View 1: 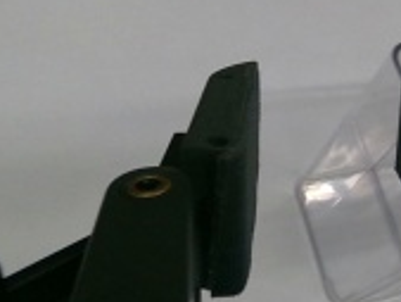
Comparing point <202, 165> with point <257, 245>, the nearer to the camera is point <202, 165>.
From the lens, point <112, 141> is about 23.3 cm away.
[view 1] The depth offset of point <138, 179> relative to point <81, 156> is -15.2 cm.
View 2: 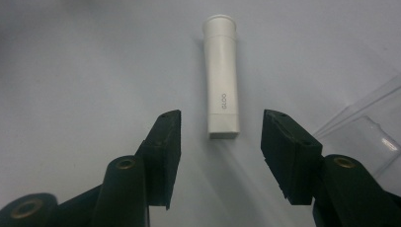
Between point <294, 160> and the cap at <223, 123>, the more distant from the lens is the cap at <223, 123>.
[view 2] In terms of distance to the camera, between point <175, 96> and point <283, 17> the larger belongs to point <283, 17>.
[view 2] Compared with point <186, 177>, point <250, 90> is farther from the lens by 2.2 cm.
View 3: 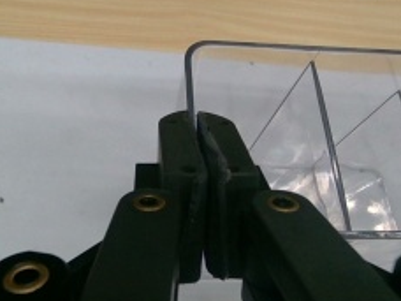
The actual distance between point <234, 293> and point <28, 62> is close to 17.6 cm.
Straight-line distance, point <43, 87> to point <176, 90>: 8.0 cm.
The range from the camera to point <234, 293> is 19.0 cm.
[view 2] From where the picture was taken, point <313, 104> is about 15.4 cm away.
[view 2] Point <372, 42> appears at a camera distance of 17.3 cm.
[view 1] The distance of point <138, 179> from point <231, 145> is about 1.5 cm.
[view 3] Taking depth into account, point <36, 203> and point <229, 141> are 13.4 cm apart.
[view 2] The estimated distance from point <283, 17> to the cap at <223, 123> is 12.3 cm.
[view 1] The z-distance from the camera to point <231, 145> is 8.0 cm.
